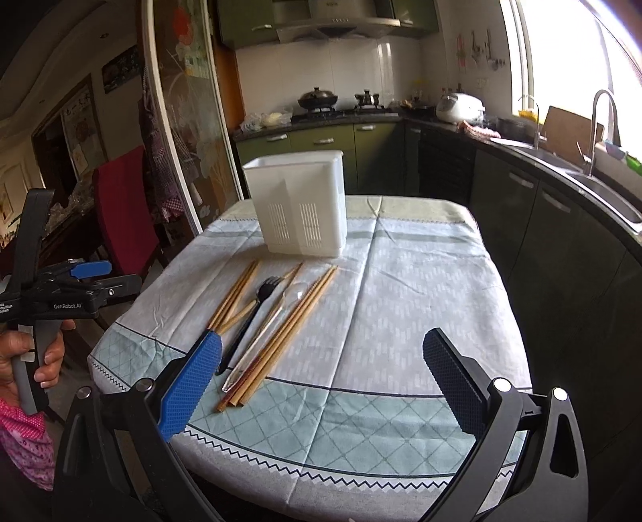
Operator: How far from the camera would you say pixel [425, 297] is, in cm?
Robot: roughly 30.1 cm
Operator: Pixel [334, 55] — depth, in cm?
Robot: roughly 159.5 cm
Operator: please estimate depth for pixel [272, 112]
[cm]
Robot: roughly 189.5 cm
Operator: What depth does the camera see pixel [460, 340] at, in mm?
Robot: roughly 240 mm
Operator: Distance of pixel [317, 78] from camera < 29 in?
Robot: no
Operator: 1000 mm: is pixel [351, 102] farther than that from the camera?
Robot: yes
